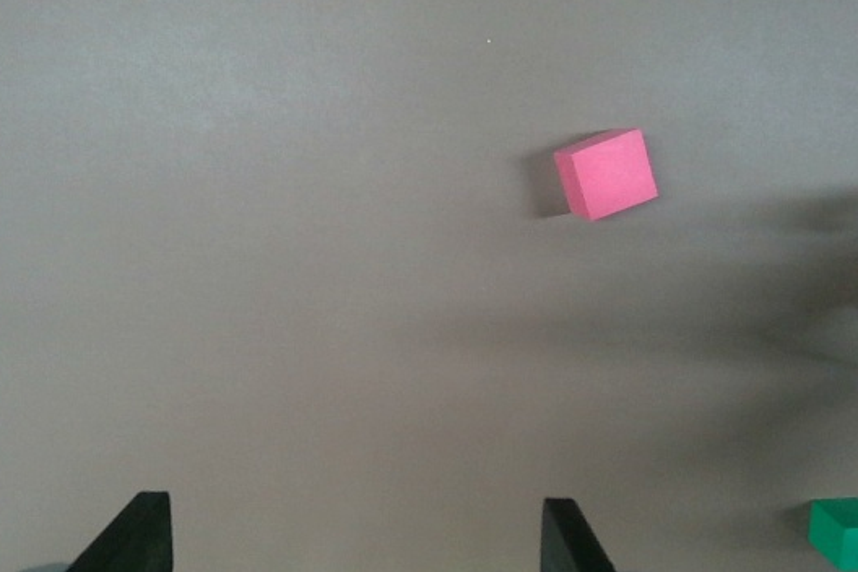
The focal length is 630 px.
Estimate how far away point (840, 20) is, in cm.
54.2
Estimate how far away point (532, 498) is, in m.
0.66
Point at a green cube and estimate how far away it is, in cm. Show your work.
Location: (852, 533)
Edge pixels: (852, 498), (852, 571)
Size in pixels = 571 - 498 = 73 px
Physical size ≈ 7.2 cm
Depth = focal length × physical size / size in pixels = 630 × 7.2 / 73 = 62.1 cm
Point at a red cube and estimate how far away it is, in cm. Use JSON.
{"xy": [605, 176], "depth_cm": 51.7}
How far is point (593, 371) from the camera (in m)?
0.62
